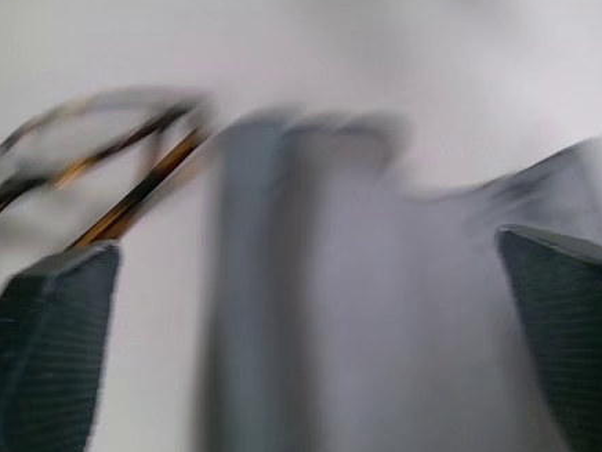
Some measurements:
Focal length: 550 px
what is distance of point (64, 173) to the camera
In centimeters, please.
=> 16.0 cm
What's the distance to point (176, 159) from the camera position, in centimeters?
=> 17.2 cm
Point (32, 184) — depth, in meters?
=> 0.156 m
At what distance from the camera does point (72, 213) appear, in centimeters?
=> 15.4 cm
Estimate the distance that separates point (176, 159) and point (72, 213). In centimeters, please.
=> 3.7 cm
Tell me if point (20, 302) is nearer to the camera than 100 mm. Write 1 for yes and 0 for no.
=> 1
